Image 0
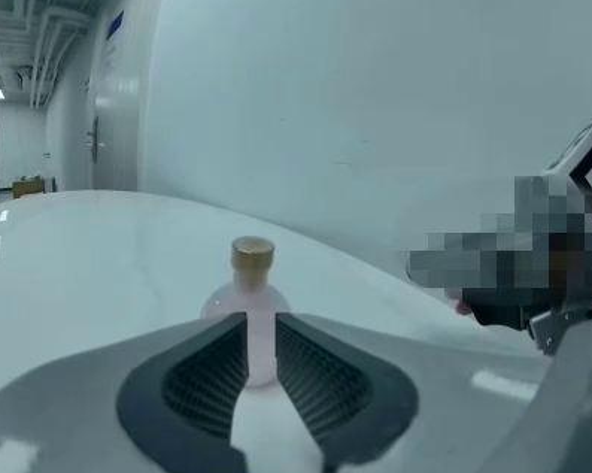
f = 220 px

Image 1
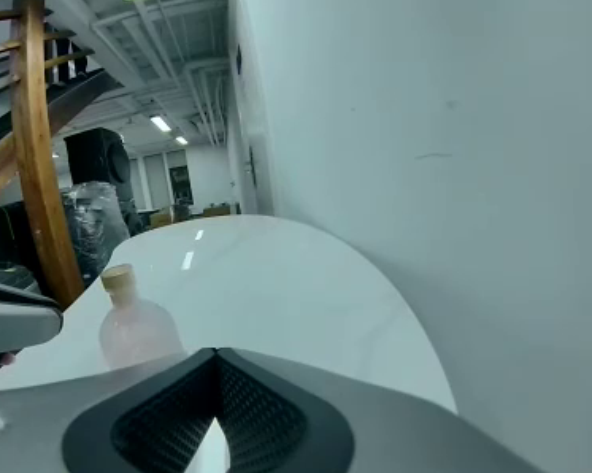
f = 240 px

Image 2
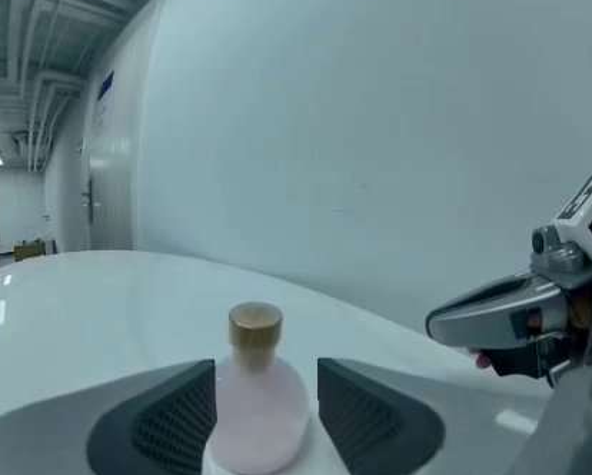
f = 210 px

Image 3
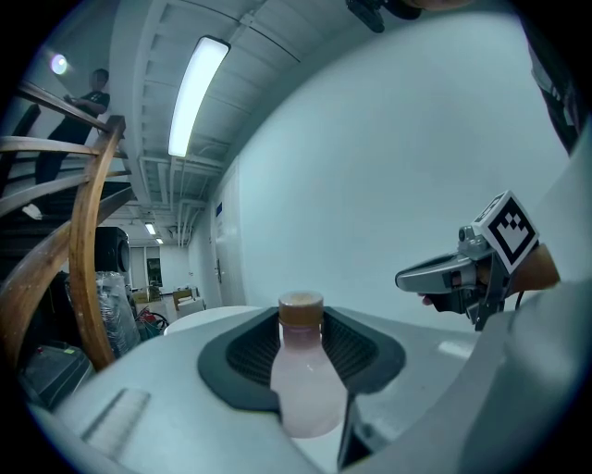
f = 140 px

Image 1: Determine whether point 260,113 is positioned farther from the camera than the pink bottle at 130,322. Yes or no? yes
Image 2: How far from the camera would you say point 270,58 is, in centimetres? about 45.1 cm
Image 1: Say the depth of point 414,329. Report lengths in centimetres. about 24.3 cm
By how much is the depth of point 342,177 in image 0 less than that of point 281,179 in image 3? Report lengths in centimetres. 31.3 cm
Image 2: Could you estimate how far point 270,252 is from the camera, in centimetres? about 49.6 cm
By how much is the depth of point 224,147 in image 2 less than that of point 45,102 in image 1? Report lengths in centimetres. 17.6 cm
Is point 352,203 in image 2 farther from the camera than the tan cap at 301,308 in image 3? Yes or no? yes
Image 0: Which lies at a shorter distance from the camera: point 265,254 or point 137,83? point 265,254
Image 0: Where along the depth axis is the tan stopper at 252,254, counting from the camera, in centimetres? about 13.2 cm
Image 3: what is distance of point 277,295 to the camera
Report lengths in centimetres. about 80.2 cm
